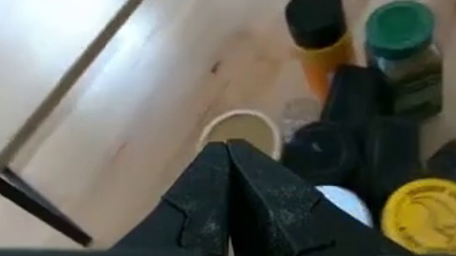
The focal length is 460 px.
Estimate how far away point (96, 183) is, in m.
0.487
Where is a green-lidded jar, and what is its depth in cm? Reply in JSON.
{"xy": [405, 55], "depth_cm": 31.1}
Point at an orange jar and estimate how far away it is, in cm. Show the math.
Pixel: (315, 17)
Opposite edges: (299, 51), (349, 34)
Size in pixels = √((349 − 299)² + (51 − 34)²) = 53 px
True size ≈ 3.9 cm
Distance from the camera = focal length × true size ÷ size in pixels = 460 × 3.9 ÷ 53 = 33.8 cm
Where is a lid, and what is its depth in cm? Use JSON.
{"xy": [436, 219], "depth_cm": 23.5}
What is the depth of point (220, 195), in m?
0.076
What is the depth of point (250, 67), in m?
0.490
